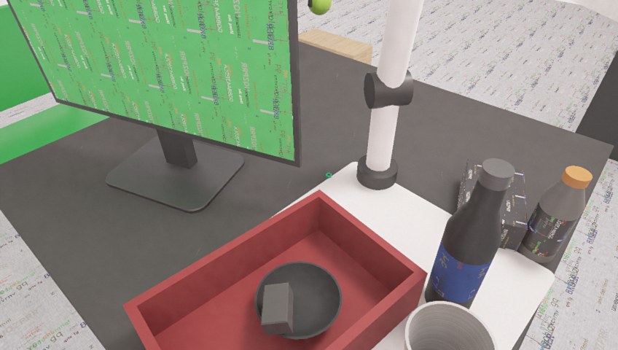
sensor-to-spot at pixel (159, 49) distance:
57 centimeters
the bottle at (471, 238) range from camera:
42 centimeters
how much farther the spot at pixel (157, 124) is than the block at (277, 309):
22 centimeters
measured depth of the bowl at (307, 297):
53 centimeters
